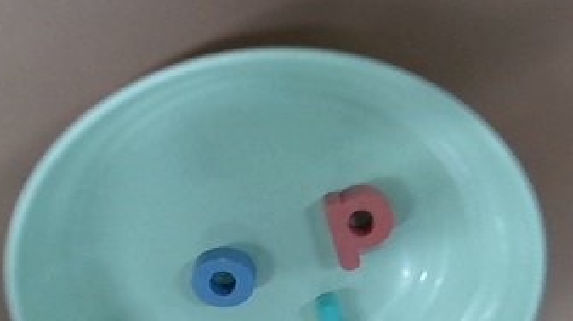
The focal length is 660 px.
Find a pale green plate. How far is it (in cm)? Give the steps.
Position in the image: (99, 216)
Endpoints: (4, 264), (546, 264)
Apparent size = 546 - 4 = 542 px
True size: about 19.6 cm
Depth = focal length * true size / apparent size = 660 * 19.6 / 542 = 23.9 cm
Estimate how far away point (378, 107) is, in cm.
23.2
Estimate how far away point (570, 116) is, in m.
0.251
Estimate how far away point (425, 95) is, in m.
0.216
